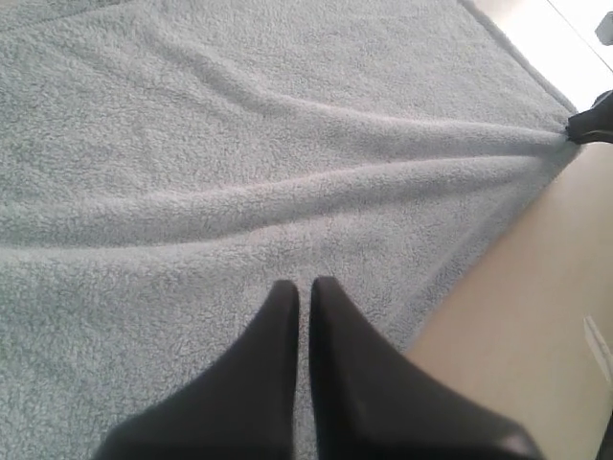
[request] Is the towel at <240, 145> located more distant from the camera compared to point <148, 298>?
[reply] Yes.
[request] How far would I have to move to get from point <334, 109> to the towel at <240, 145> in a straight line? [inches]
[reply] The distance is about 3.8in.
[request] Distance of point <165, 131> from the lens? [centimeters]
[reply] 31.6cm, roughly.
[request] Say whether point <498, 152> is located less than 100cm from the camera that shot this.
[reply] Yes.
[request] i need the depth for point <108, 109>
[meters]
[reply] 0.306m, roughly.
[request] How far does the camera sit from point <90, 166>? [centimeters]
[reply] Looks like 28.2cm.
